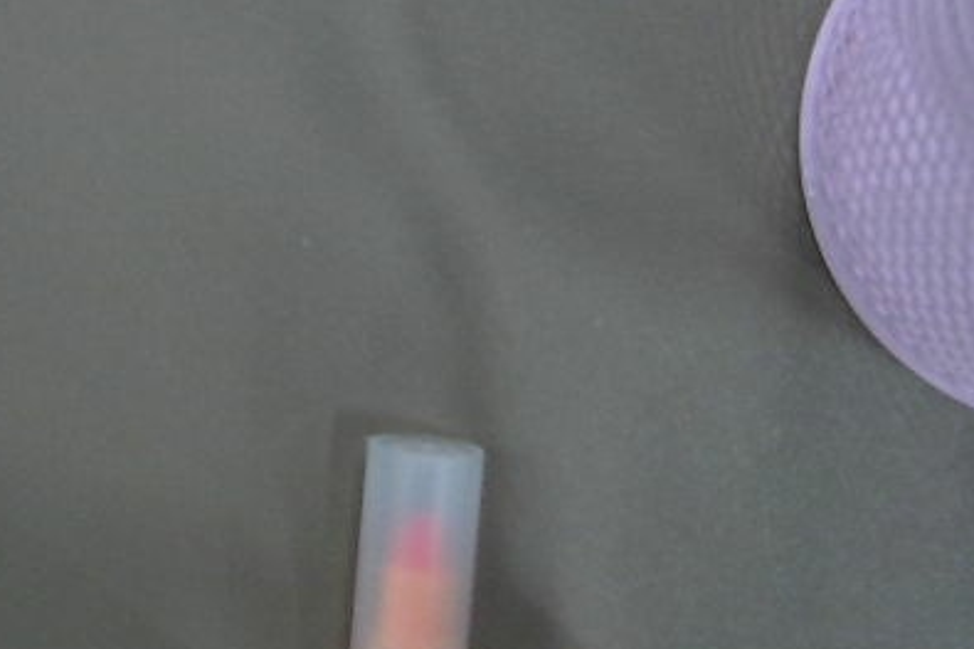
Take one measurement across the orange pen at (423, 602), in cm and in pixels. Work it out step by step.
True size ≈ 1.6 cm
Edge pixels: (353, 597), (471, 606)
Size in pixels = √((471 - 353)² + (606 - 597)²) = 118 px
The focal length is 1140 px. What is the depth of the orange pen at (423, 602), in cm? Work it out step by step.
Depth = focal length · true size / size in pixels = 1140 · 1.6 / 118 = 15.5 cm
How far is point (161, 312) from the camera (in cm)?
15.9
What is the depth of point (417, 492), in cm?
15.2
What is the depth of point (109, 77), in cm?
15.9
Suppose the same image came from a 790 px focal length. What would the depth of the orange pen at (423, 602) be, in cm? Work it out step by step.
Depth = focal length · true size / size in pixels = 790 · 1.6 / 118 = 10.7 cm
